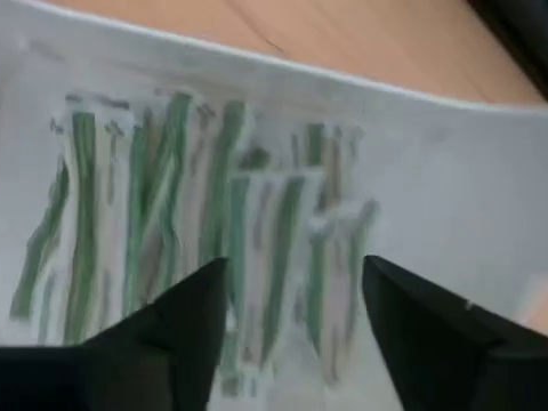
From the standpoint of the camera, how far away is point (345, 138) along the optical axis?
141 mm

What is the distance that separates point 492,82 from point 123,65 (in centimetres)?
13.7

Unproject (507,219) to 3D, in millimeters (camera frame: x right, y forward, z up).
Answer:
(94, 152, -6)

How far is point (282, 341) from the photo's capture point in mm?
149

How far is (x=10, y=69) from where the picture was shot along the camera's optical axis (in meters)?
0.126

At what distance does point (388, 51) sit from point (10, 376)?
0.144 meters

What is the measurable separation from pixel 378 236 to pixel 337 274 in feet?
0.074

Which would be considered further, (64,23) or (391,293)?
(64,23)

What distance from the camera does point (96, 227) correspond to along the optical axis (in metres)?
0.131

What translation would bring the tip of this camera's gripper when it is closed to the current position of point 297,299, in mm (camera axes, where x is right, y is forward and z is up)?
(3, 39, -19)

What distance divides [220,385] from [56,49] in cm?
13.8

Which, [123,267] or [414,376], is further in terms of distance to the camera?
[123,267]

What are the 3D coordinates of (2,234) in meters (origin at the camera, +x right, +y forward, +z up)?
(-0.103, 0.134, -0.011)

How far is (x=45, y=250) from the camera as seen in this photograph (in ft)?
0.435

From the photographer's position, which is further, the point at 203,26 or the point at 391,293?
the point at 203,26

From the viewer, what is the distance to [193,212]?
0.447 feet

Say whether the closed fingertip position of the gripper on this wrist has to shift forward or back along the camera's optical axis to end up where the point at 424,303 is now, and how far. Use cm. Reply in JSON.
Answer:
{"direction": "back", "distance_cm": 3.5}

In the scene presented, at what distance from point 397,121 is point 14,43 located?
0.141 metres

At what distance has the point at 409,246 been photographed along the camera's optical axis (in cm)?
15.2

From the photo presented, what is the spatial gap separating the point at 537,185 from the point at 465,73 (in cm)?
5.3

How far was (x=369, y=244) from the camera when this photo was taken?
5.93 inches

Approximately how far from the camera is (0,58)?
12.5cm

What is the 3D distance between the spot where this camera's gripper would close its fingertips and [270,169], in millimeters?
44

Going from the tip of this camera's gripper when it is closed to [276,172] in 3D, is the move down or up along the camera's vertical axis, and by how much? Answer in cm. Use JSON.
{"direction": "up", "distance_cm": 3.1}

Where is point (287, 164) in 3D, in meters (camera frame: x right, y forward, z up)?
(0.005, 0.139, 0.015)
